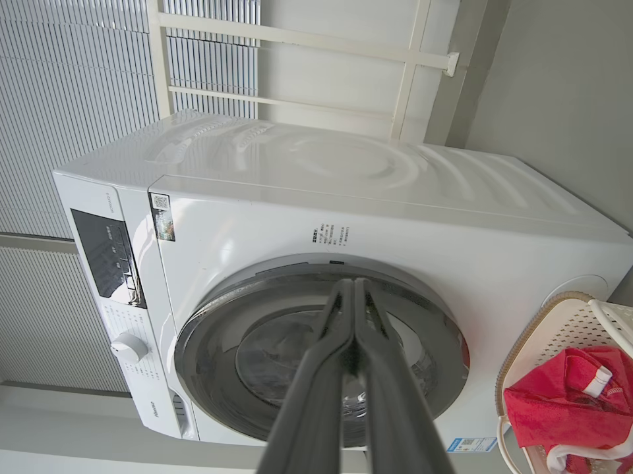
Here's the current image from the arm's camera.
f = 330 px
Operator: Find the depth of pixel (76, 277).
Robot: 168.7 centimeters
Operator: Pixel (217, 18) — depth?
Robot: 110.7 centimeters
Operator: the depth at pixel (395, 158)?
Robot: 62.5 centimeters
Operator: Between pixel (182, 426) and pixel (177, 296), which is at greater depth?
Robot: pixel (182, 426)
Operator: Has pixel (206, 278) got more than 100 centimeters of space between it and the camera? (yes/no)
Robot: no
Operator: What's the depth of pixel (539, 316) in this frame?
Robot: 47.7 centimeters
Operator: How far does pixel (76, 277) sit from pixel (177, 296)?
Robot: 154.7 centimeters
